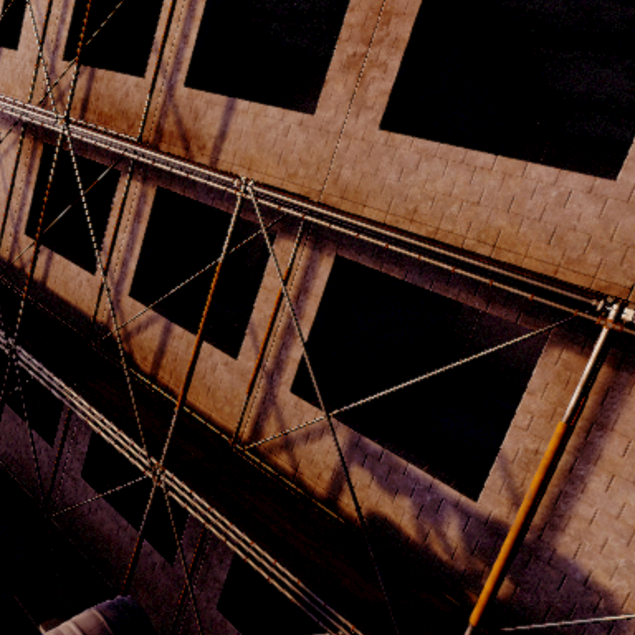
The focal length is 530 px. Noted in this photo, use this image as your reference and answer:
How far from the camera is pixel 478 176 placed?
6.58m

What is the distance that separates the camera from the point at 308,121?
25.5ft

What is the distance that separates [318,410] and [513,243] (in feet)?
11.5

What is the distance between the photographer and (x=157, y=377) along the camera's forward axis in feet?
31.3

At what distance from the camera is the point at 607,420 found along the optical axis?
604 cm

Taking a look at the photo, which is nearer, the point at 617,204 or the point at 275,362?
the point at 617,204

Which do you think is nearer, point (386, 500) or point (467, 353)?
point (386, 500)

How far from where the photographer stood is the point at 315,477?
7908 millimetres

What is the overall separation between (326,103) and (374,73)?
80 centimetres

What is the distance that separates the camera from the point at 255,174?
828cm

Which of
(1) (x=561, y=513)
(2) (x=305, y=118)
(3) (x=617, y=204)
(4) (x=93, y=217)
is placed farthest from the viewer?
(4) (x=93, y=217)

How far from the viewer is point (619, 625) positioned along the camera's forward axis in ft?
20.0

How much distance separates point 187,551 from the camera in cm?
926

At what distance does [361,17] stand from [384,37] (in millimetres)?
513

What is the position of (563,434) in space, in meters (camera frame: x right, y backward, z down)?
(1.99, -4.62, 0.94)

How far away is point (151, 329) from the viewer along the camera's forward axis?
9595mm

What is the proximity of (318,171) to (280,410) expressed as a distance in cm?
366

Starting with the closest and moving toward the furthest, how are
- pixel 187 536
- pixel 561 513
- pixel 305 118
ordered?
pixel 561 513 < pixel 305 118 < pixel 187 536

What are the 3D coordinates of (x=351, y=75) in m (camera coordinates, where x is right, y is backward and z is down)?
(0.46, -7.38, -3.45)

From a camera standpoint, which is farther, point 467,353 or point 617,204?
point 467,353

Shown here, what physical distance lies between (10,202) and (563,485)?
12.5m

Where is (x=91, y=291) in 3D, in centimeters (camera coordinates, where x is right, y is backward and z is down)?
(-465, -1046, -54)

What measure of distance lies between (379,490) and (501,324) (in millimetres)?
12166
